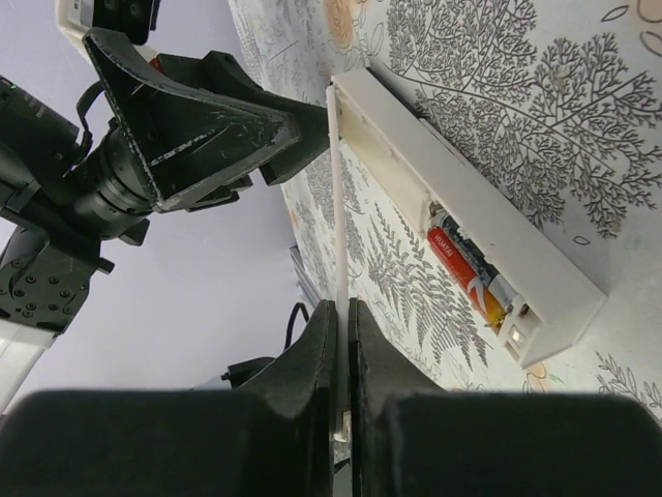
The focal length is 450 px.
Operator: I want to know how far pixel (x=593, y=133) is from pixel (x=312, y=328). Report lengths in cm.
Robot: 8.5cm
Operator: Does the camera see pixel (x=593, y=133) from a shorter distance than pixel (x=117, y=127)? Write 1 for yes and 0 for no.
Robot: 1
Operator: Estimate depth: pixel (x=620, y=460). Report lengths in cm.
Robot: 2.9cm
